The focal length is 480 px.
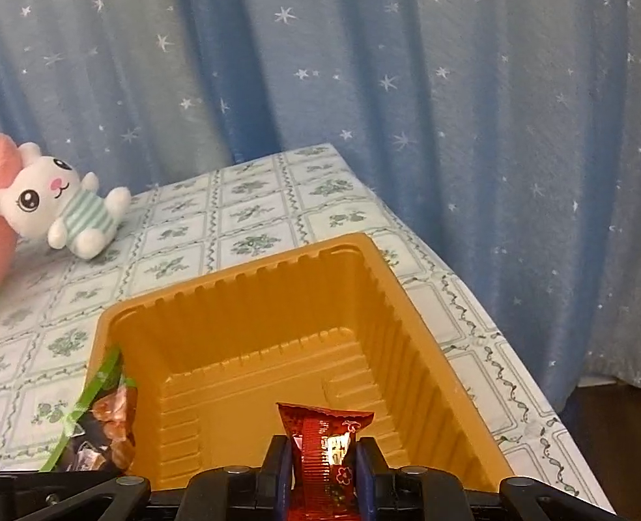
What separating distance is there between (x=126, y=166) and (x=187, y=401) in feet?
2.04

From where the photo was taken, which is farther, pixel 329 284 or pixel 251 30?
pixel 251 30

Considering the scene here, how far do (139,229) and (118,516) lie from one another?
59.3cm

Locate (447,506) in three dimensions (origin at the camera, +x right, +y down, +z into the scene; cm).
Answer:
(2.2, 4.2, 7.5)

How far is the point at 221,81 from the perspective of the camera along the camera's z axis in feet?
2.45

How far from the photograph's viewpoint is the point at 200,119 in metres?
0.71

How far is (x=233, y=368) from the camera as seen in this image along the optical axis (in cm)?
36.3

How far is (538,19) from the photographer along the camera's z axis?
2.045 feet

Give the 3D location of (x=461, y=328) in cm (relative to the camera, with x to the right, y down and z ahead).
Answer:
(10.6, 4.9, 35.4)

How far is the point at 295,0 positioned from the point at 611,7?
513 mm

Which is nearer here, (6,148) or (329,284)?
(329,284)

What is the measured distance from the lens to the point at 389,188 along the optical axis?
0.87m

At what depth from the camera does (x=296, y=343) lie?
1.226 feet

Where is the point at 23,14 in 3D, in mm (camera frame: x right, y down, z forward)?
(-513, -457, 667)

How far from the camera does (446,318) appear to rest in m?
0.36

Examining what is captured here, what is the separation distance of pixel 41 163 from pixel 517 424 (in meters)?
0.60

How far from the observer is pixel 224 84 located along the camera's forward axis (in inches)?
29.65

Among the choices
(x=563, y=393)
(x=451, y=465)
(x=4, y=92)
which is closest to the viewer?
(x=451, y=465)

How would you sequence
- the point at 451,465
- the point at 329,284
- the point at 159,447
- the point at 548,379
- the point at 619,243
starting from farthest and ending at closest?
the point at 548,379 > the point at 619,243 > the point at 329,284 > the point at 159,447 > the point at 451,465

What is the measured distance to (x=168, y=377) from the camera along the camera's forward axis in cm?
36.4

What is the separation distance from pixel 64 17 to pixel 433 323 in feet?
2.58

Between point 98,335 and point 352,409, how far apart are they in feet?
0.62

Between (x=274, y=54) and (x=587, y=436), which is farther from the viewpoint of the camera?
(x=587, y=436)
